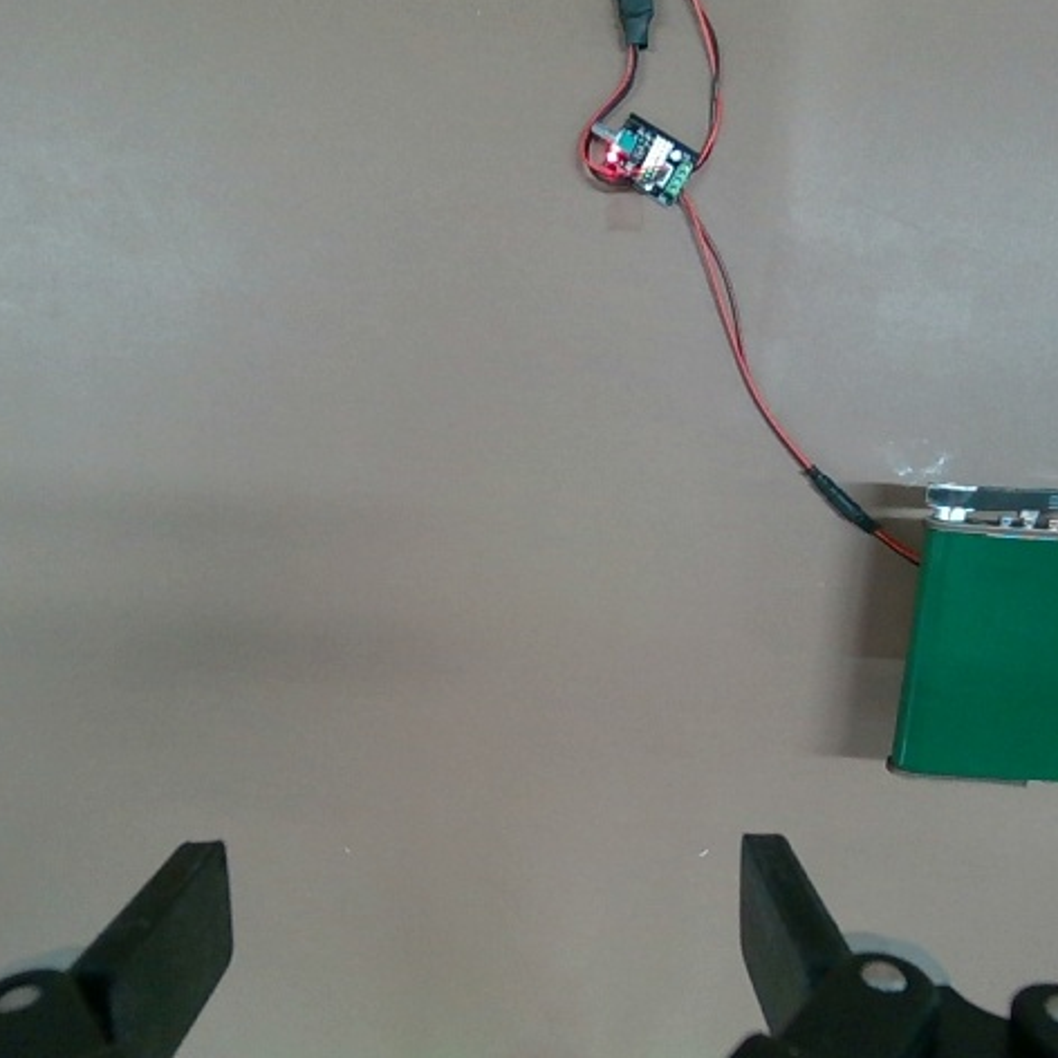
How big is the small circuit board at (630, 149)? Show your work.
True span: about 6.3 cm
Edge pixels: (594, 129), (686, 180)
Span in the image = sqrt((686 - 594)^2 + (180 - 129)^2) = 105 px
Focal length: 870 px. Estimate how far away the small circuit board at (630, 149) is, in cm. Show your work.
Depth = focal length * true span / span in the image = 870 * 6.3 / 105 = 52.2 cm
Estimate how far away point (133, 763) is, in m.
0.601
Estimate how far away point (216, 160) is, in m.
0.530
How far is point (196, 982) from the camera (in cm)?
13.3
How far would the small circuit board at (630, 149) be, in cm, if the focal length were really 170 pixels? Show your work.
Depth = focal length * true span / span in the image = 170 * 6.3 / 105 = 10.2 cm
